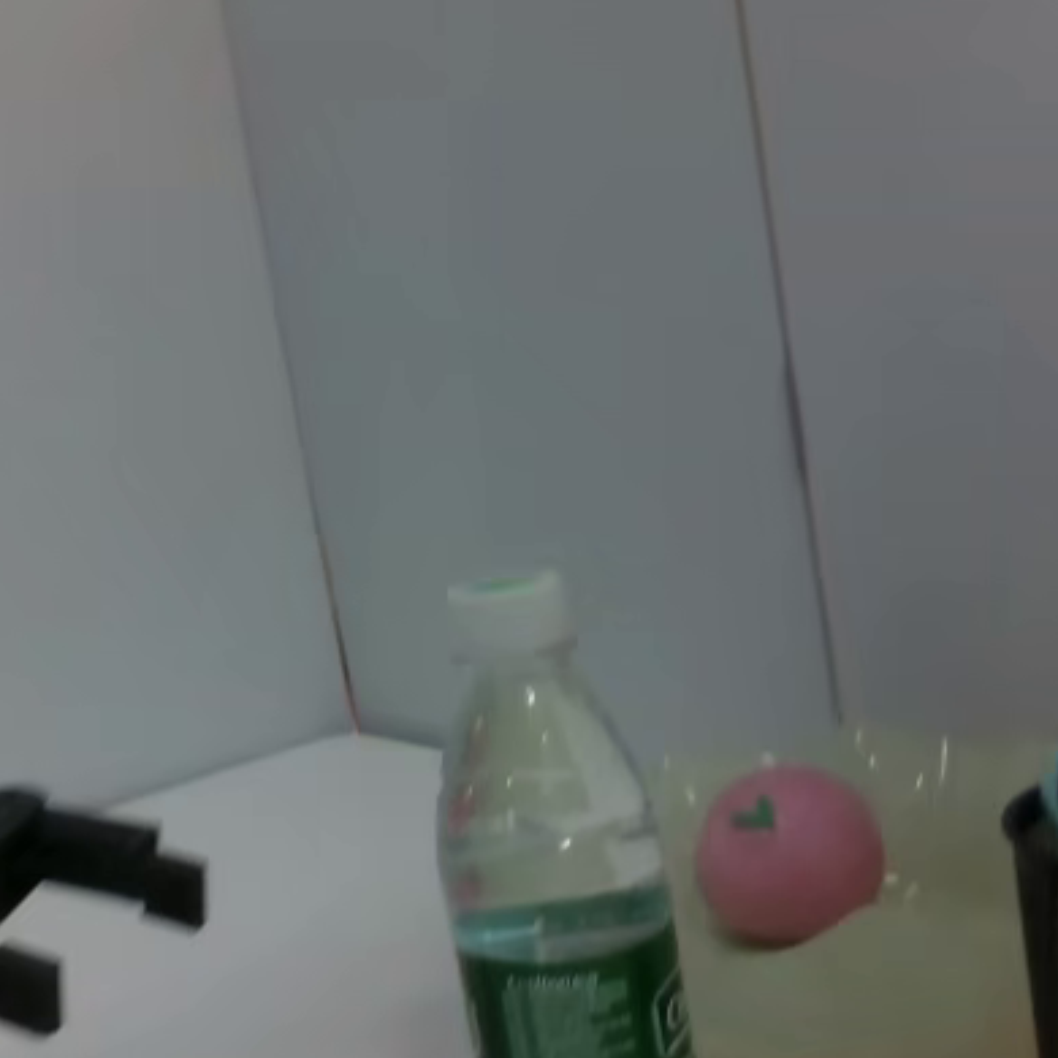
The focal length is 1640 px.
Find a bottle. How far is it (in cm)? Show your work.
Location: (549, 842)
Endpoints: (453, 928), (669, 889)
Size in pixels = sqrt((669 - 453)^2 + (928 - 889)^2) = 219 px
Real size: about 5.7 cm
Distance from the camera = focal length * real size / size in pixels = 1640 * 5.7 / 219 = 42.7 cm
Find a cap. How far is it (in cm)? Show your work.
Location: (505, 617)
Endpoints: (458, 625), (567, 606)
Size in pixels = sqrt((567 - 458)^2 + (625 - 606)^2) = 111 px
Real size: about 2.8 cm
Distance from the camera = focal length * real size / size in pixels = 1640 * 2.8 / 111 = 41.4 cm
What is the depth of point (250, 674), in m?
1.001
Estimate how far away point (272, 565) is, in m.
1.002
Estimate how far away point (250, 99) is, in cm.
95.5
